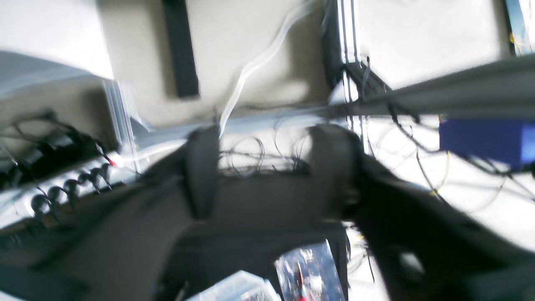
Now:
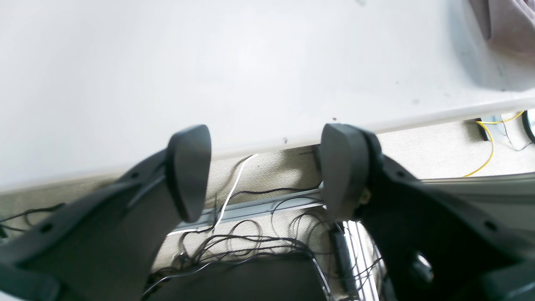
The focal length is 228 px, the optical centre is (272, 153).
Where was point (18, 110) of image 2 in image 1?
out of view
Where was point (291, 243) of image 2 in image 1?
[294, 162]
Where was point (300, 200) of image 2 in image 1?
[305, 117]
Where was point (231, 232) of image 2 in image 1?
[233, 149]
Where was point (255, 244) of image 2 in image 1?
[257, 161]
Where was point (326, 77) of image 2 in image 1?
out of view
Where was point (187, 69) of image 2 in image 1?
out of view
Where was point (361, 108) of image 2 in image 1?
out of view
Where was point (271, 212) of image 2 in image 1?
[274, 130]
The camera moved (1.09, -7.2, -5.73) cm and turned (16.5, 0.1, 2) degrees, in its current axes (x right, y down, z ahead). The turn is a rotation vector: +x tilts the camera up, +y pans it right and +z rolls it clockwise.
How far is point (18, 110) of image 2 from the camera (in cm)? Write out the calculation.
In image 1: out of view, so can't triangulate
Estimated depth ≈ 18.6 cm
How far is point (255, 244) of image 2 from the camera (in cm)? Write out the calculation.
In image 1: (257, 161)
Lens distortion: small
Corrected for the turn = (257, 161) rotated by (-16.5, -0.1, -2) degrees = (257, 230)
Shift in y = 230 − 244 = -14 px
Pixels from centre = 230 − 153 = 77 px
Depth = (focal length × move down − pixels from centre × move ahead) / shift = (228 × (-7.2) − 77 × (-5.73)) / (-14) = (-1641.6 − (-441.21)) / (-14) = -1200.39 / (-14) = 85.7 cm
